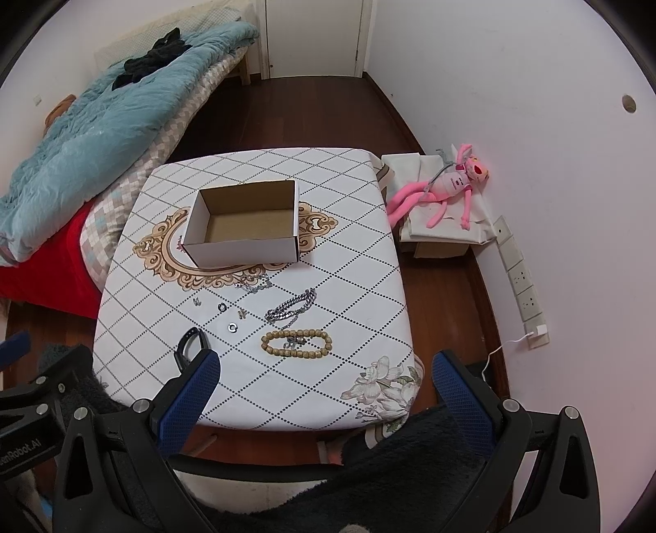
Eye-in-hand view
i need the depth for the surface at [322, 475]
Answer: Its depth is about 29.3cm.
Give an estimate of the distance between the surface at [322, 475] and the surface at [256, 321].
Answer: About 25.9cm apart.
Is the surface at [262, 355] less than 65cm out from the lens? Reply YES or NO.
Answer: YES.
